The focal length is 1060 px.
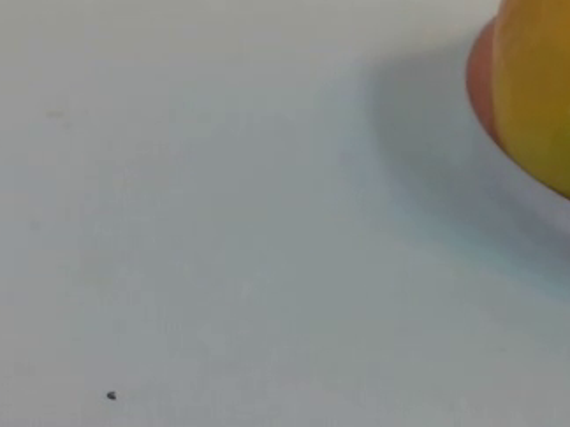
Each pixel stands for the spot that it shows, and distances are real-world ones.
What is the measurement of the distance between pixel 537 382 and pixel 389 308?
0.05 m

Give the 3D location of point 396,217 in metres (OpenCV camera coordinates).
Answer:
(0.036, 0.001, 0.341)

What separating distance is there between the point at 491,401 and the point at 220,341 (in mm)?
76

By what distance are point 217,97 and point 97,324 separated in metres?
0.12

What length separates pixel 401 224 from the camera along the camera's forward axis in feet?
1.11

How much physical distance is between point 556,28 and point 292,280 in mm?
106

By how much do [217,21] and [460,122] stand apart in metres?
0.11

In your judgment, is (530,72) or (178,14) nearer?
(530,72)

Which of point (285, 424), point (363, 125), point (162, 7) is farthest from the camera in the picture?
point (162, 7)

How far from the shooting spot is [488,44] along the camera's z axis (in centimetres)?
37.5

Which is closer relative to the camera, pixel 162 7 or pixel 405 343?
pixel 405 343

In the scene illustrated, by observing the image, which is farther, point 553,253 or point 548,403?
point 553,253

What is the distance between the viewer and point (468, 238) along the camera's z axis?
0.33 metres

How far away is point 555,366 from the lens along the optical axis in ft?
0.95

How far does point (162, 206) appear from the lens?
0.34m

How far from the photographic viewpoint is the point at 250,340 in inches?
11.76

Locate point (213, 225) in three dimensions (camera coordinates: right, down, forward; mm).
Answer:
(-23, 4, 337)

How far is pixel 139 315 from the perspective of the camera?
30.6 centimetres

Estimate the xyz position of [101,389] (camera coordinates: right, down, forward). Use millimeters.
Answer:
(-50, 48, 284)

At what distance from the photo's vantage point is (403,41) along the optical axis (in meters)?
0.42

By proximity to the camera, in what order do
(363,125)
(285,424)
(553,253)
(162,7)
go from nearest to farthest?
(285,424) < (553,253) < (363,125) < (162,7)

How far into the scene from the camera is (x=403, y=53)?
0.42 meters

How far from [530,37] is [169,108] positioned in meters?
0.13
